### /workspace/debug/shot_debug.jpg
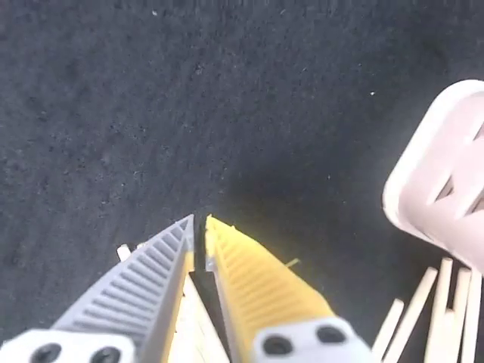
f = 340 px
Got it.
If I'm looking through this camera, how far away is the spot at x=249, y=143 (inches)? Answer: 5.5
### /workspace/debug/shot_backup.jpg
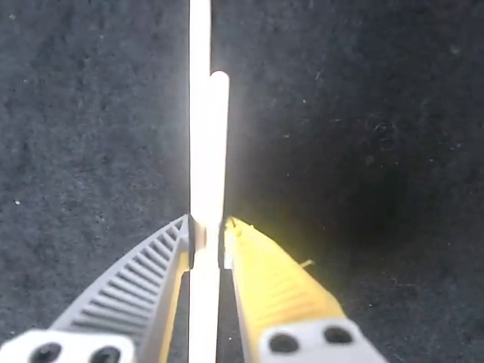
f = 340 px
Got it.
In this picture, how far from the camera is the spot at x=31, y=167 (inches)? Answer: 4.4
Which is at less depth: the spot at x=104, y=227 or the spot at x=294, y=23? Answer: spot at x=294, y=23
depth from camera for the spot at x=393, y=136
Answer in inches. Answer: 4.1
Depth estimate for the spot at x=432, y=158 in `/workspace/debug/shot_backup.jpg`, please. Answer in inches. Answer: 4.1
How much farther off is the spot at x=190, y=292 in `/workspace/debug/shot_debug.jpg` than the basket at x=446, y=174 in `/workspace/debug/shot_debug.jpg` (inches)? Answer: 1.3
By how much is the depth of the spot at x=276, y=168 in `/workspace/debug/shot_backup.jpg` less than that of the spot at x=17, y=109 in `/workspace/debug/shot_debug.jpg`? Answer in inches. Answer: 0.9
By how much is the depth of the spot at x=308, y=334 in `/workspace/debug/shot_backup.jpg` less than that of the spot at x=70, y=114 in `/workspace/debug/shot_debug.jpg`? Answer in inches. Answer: 2.2
